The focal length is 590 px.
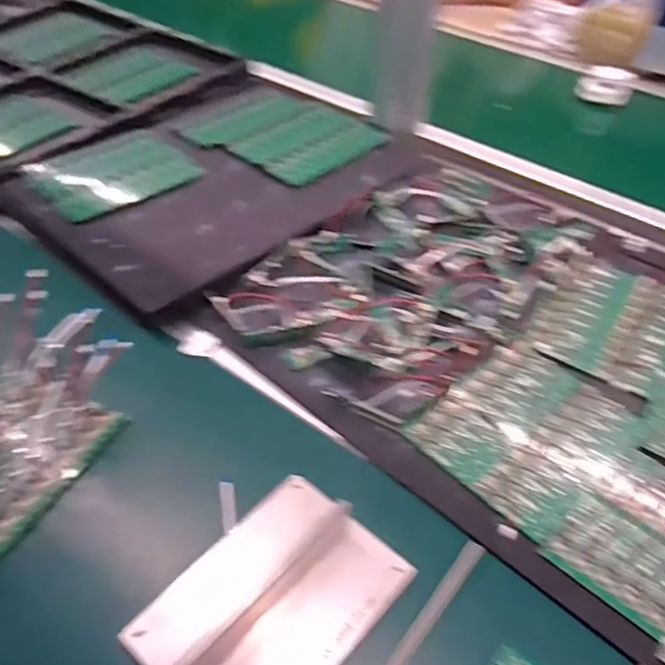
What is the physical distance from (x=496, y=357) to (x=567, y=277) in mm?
167

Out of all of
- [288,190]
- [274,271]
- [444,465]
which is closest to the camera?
[444,465]

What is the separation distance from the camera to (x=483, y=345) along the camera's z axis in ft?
2.18

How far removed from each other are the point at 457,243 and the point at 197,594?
1.743 feet

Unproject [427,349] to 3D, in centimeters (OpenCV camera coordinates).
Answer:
(10.4, 2.2, 64.7)

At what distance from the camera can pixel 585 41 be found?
3.924 ft

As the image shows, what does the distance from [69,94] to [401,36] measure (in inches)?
20.95

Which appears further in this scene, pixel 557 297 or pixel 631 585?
pixel 557 297

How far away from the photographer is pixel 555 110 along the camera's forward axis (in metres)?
1.32

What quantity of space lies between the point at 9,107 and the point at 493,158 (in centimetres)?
74.9

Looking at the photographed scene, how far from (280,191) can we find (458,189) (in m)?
0.26

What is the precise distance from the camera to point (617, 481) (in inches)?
21.64

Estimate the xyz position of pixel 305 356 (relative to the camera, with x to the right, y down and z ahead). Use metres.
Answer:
(-0.030, 0.030, 0.650)

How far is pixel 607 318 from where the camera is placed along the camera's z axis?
0.69 m

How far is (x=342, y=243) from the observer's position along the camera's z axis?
2.582 ft

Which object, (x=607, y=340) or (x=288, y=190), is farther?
(x=288, y=190)

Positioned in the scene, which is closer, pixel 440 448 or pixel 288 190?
pixel 440 448

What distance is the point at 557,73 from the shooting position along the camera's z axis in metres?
1.29

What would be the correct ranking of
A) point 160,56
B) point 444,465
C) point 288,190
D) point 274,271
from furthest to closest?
1. point 160,56
2. point 288,190
3. point 274,271
4. point 444,465

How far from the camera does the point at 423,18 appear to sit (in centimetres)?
87.0

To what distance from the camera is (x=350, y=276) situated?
28.78 inches

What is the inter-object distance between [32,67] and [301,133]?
50.2 cm

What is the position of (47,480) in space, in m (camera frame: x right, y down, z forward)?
(-0.267, 0.141, 0.536)
